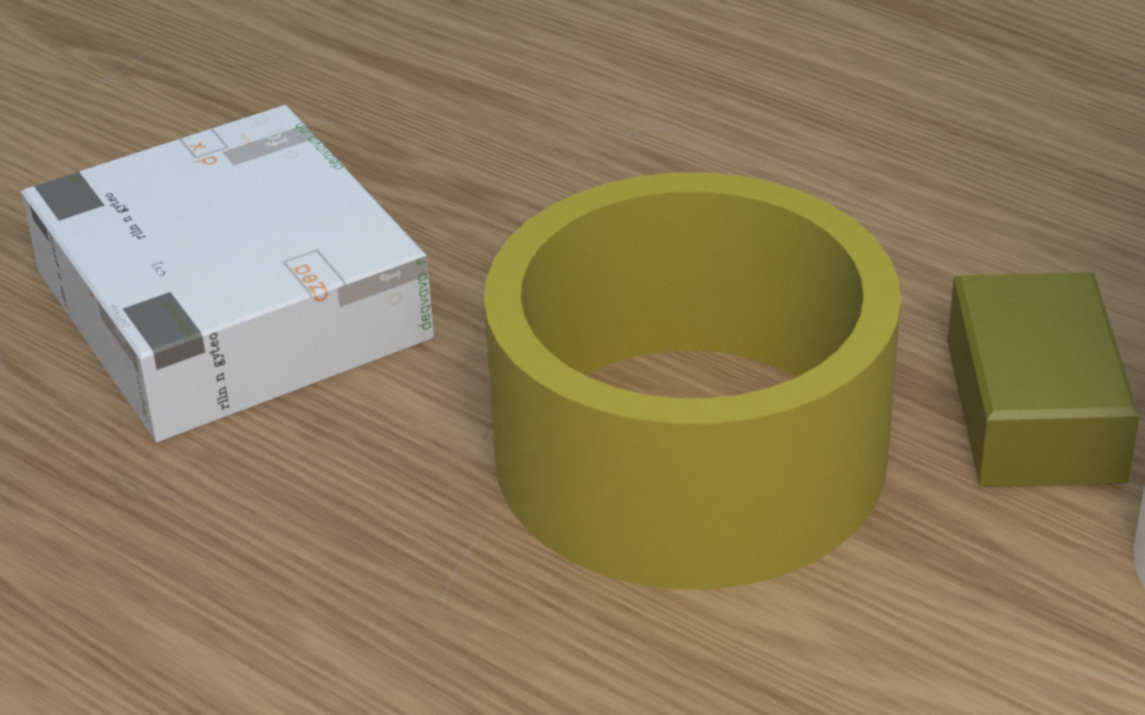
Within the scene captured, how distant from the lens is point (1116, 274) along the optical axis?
1.880 ft

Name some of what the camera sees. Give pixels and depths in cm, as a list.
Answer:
- box [227,269]: 54.0 cm

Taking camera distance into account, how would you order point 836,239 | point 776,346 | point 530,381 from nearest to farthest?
point 530,381 → point 836,239 → point 776,346

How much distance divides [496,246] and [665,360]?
66 mm

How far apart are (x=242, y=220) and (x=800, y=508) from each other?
16.6 cm

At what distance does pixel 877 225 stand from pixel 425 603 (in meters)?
0.179

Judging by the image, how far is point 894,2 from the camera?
68.4 centimetres

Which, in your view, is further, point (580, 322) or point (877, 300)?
point (580, 322)

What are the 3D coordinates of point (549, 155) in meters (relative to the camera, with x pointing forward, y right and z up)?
(0.623, -0.006, 0.057)

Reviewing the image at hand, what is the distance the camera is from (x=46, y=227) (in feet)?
1.827

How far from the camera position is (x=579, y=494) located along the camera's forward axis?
0.481 metres

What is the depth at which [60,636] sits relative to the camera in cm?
48.2

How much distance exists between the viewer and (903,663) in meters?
0.469

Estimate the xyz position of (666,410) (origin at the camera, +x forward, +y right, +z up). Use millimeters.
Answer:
(461, 20, -11)

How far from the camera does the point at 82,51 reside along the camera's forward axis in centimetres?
67.5

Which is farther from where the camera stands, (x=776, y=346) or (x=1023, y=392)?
(x=776, y=346)

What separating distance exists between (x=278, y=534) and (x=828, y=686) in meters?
0.130

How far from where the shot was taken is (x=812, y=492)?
0.480m
